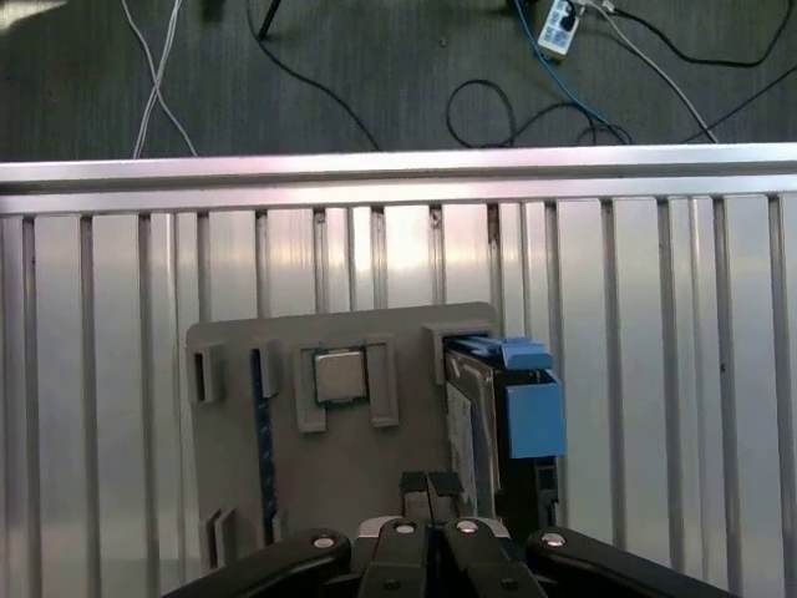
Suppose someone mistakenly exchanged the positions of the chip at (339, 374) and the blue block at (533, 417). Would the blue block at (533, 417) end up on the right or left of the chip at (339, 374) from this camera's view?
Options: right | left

left

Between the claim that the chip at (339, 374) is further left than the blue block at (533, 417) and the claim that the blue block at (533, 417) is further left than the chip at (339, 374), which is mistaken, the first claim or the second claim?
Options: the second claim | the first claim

the second claim

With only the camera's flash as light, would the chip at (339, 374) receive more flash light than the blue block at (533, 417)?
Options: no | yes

no

